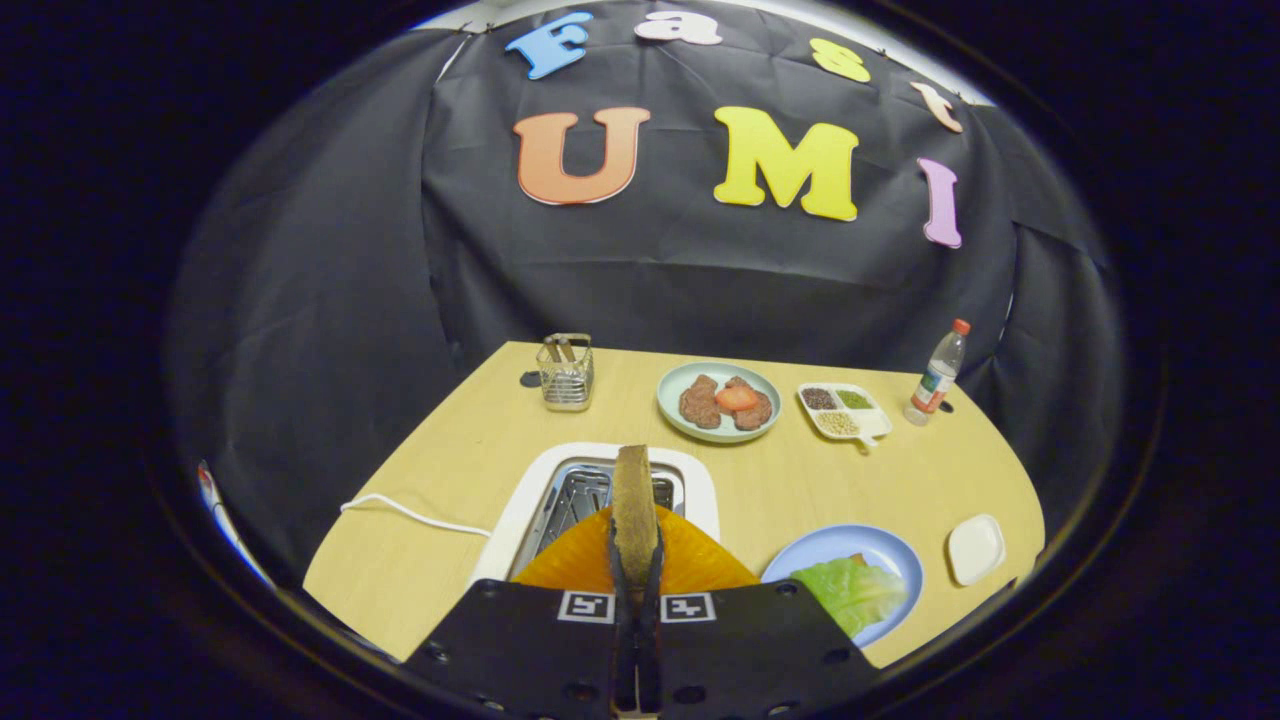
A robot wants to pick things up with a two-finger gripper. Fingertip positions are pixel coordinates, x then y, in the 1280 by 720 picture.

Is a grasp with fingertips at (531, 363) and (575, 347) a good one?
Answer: Yes

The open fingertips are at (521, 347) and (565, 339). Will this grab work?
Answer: No

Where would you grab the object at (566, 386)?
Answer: [[532, 364], [576, 348]]

